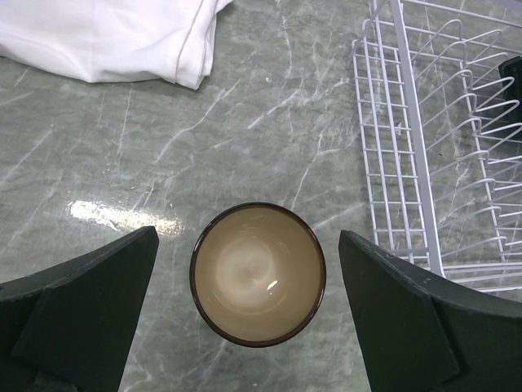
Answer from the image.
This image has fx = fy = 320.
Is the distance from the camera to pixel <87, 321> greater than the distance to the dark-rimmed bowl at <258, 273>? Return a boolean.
false

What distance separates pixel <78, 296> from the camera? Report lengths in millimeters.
~86 millimeters

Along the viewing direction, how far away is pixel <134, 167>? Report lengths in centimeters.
~29.9 centimeters

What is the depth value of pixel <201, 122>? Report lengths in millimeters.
~328 millimeters

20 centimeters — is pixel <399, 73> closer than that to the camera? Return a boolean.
false

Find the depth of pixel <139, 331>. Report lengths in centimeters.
~27.2 centimeters

